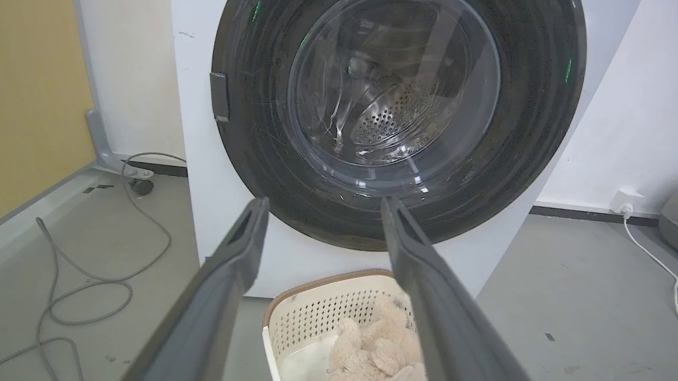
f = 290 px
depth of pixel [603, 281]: 89.9 cm
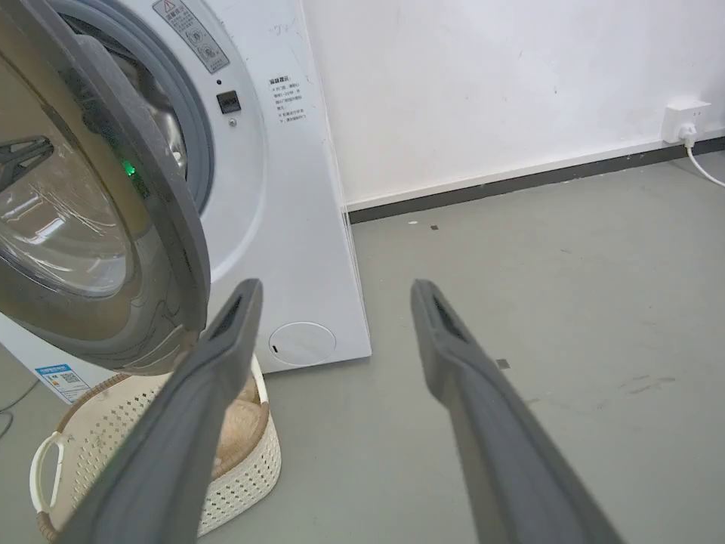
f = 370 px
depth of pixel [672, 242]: 82.0 cm
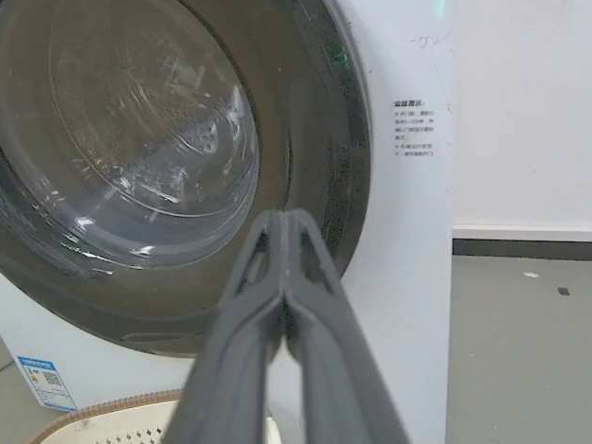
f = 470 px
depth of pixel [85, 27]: 41.9 cm
